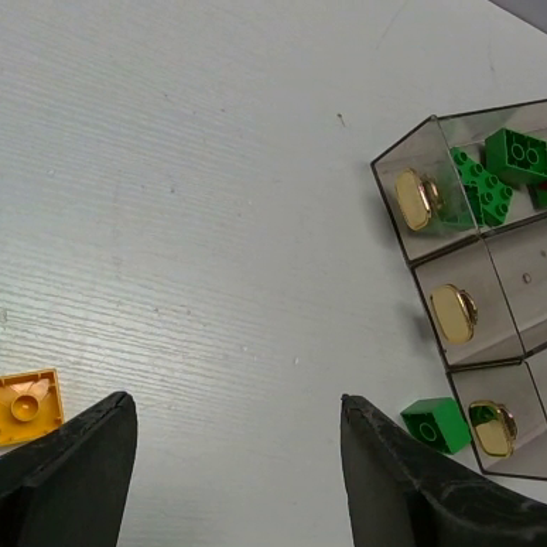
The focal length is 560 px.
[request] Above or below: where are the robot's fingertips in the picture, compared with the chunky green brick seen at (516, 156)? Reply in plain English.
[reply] The robot's fingertips appear below the chunky green brick seen at (516, 156) in the picture.
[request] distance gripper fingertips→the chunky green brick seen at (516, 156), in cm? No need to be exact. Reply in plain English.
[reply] Straight-line range from the fingertips to the chunky green brick seen at (516, 156): 39 centimetres.
